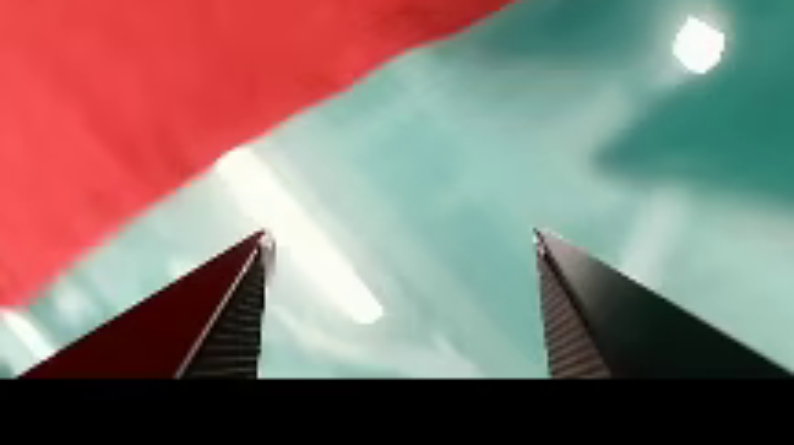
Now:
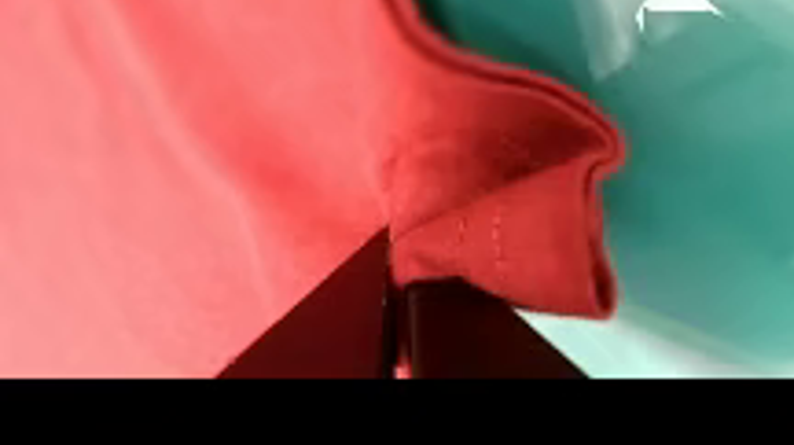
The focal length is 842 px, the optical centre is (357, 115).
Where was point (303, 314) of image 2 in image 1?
on the gripper
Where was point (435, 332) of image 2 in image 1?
on the gripper
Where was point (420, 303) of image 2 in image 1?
on the gripper
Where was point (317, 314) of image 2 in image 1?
on the gripper
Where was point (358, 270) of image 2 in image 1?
on the gripper
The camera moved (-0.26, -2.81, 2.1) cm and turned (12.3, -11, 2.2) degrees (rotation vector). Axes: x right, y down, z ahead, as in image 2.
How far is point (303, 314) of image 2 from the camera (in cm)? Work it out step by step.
In image 1: it moves with the camera, so can't triangulate
Estimated depth ≈ 12.6 cm
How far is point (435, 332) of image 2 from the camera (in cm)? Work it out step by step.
In image 1: it moves with the camera, so can't triangulate
Estimated depth ≈ 11.9 cm
